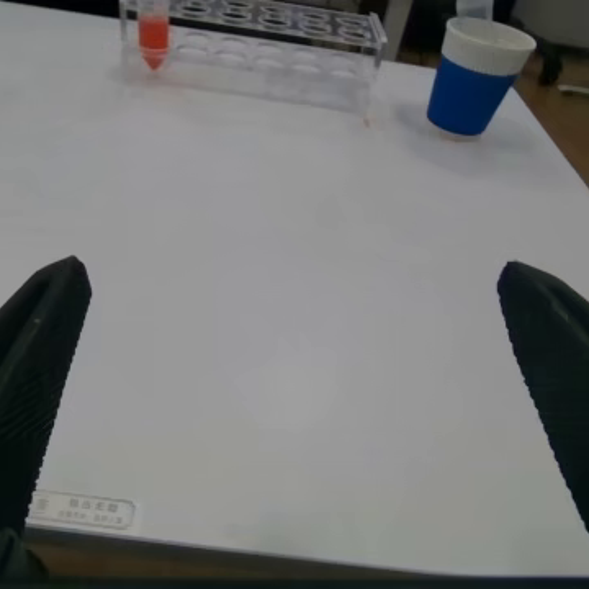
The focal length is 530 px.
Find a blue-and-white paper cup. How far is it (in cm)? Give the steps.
Pixel: (485, 51)
Opposite edges: (438, 69), (511, 86)
Apparent size = sqrt((511 - 438)^2 + (86 - 69)^2) = 75 px
Real size: about 6.5 cm
Distance from the camera = focal length * real size / apparent size = 530 * 6.5 / 75 = 45.9 cm
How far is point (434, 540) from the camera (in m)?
0.22
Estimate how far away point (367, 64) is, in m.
0.50
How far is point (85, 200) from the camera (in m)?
0.36
